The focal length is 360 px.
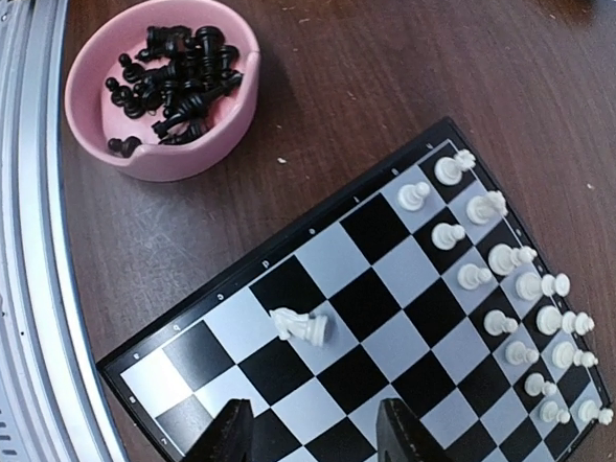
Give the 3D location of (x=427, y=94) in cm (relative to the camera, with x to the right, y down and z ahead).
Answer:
(8.8, -10.1, 24.0)

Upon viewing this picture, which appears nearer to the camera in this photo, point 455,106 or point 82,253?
point 82,253

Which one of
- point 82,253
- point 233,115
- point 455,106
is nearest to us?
point 233,115

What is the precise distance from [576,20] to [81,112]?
50.4 cm

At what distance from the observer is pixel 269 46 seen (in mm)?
236

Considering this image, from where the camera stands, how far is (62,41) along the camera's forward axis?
223 millimetres

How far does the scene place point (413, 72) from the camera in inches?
9.53

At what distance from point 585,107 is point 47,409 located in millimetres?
522

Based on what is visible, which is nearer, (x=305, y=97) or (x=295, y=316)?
(x=295, y=316)

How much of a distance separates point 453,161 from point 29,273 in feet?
0.97

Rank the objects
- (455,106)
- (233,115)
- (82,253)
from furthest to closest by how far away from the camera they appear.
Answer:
1. (455,106)
2. (82,253)
3. (233,115)

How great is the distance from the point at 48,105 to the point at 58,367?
0.20 meters

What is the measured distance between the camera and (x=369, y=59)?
241mm

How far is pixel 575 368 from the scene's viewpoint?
0.660ft

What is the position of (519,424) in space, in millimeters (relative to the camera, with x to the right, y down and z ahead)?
(147, 136, 191)

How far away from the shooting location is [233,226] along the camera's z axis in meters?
0.21

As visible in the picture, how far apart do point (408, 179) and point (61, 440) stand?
11.72 inches

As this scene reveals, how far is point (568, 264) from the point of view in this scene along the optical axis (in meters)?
0.23

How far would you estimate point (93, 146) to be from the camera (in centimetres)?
17.6

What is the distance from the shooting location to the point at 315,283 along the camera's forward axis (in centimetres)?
19.6

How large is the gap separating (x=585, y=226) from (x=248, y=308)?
27.6 centimetres

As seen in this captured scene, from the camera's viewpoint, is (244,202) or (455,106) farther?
(455,106)

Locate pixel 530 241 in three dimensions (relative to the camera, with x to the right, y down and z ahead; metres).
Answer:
(0.154, 0.008, 0.212)
